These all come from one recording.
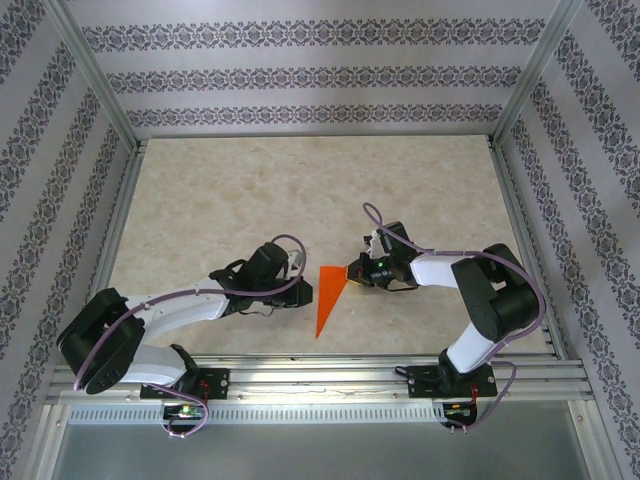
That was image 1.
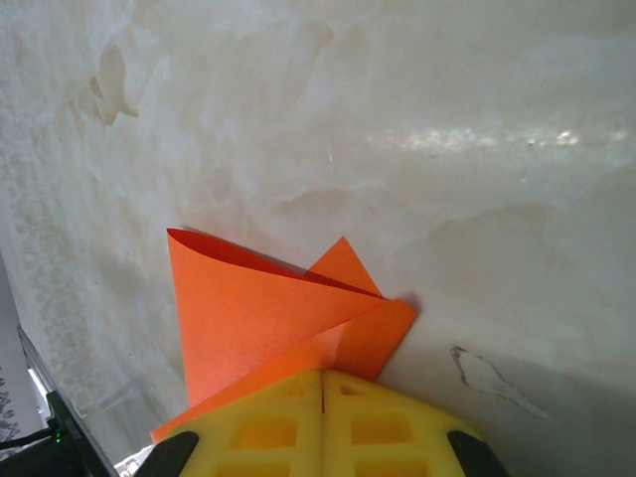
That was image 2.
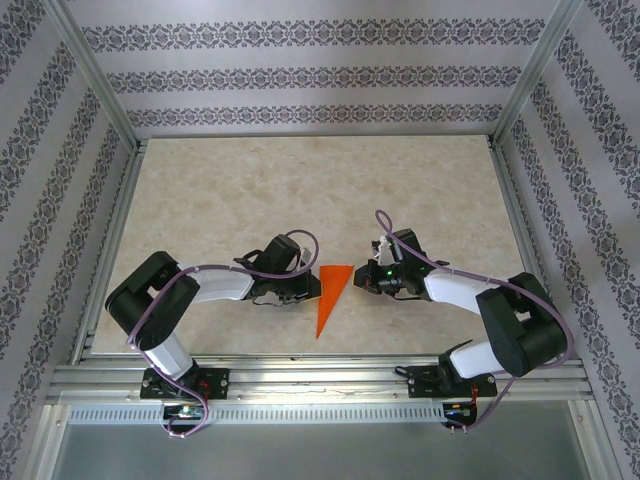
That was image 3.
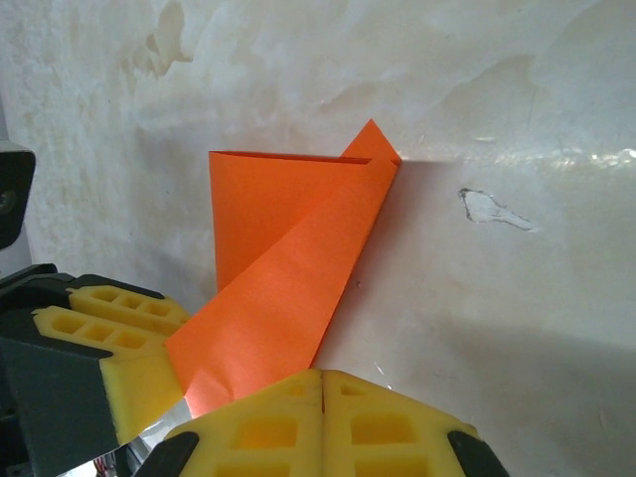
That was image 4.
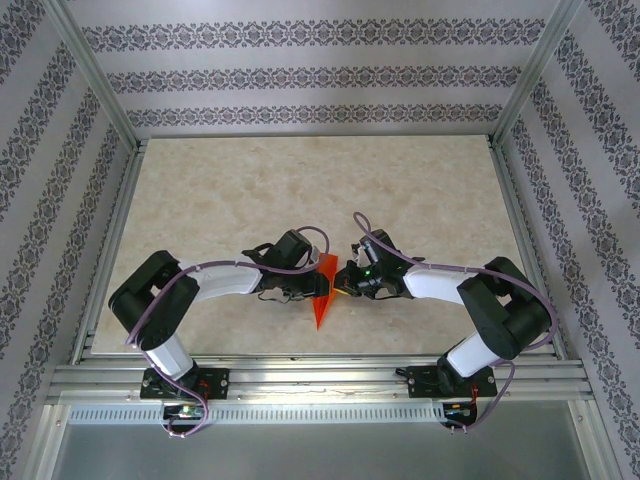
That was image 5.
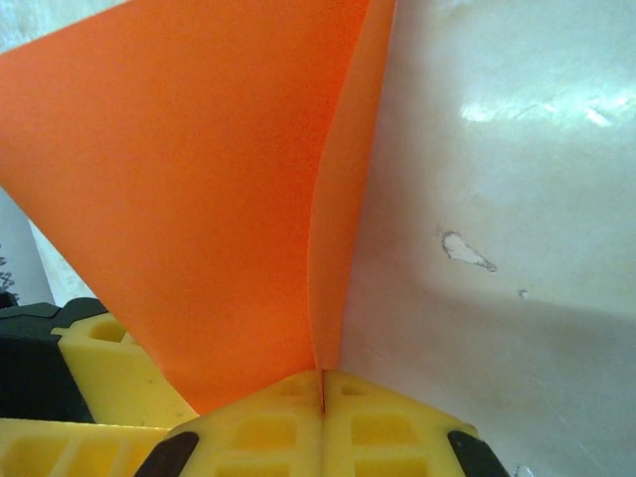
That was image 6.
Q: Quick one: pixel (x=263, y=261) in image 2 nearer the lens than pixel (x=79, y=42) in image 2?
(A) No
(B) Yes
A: B
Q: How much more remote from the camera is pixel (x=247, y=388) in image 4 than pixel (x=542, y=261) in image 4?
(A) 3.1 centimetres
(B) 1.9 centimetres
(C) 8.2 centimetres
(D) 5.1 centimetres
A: D
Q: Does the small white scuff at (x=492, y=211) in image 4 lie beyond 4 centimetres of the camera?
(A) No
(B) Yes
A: B
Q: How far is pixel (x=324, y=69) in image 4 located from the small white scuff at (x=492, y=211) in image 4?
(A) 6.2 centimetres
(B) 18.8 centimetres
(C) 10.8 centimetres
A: A
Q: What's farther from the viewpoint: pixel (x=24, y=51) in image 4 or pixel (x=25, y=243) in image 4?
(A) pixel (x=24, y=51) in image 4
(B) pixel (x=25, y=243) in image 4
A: B
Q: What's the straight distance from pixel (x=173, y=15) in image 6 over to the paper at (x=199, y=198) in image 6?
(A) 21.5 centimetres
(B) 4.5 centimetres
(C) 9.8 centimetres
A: B
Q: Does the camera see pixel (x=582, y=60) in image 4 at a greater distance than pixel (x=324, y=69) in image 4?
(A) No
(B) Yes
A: A
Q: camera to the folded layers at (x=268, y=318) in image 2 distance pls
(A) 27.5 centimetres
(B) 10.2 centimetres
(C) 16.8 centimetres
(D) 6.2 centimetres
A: B
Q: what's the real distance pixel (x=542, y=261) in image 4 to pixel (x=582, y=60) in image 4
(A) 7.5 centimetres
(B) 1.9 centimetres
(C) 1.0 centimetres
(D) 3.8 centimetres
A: D
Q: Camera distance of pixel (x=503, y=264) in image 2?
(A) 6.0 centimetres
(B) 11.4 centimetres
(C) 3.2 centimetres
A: A
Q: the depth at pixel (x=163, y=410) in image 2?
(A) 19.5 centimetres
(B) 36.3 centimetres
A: A
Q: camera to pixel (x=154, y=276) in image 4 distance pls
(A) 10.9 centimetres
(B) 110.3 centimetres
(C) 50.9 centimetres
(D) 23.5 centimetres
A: D
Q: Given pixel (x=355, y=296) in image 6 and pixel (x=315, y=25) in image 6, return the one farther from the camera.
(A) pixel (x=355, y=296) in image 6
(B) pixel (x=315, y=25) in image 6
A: A
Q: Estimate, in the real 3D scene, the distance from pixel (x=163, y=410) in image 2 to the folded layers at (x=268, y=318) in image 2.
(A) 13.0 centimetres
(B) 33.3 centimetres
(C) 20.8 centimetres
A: A
